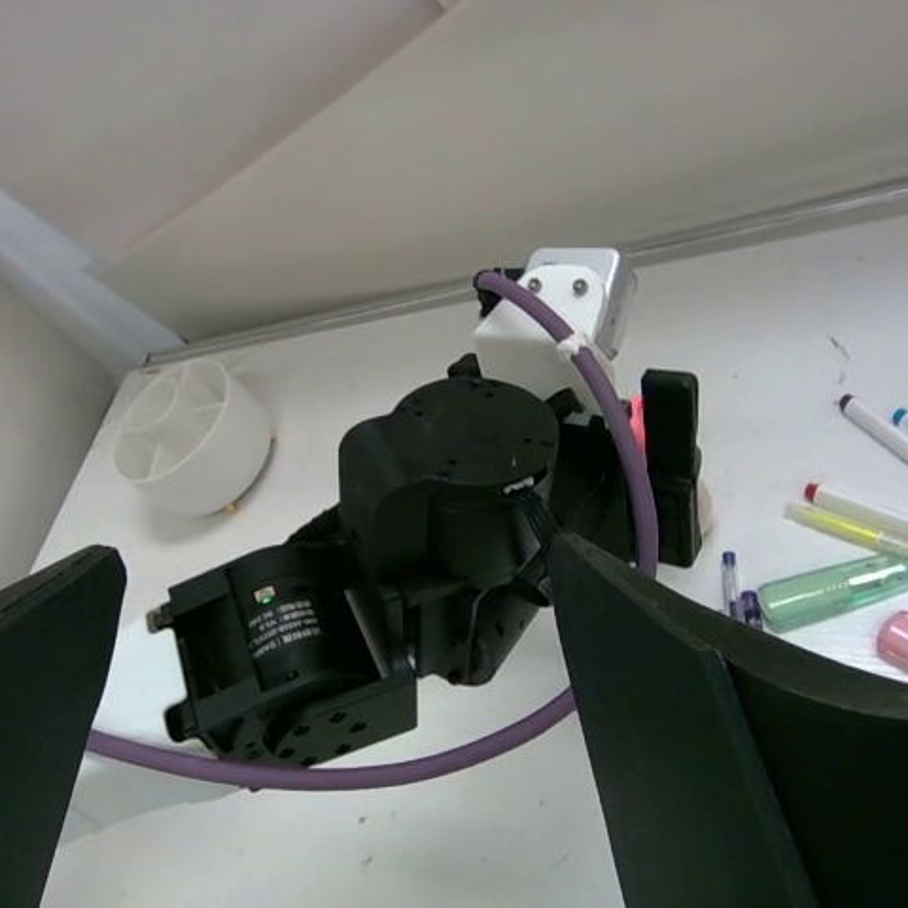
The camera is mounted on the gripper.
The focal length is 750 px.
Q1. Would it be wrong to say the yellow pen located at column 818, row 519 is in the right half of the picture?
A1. no

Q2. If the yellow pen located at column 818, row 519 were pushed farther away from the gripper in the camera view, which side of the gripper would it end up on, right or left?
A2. right

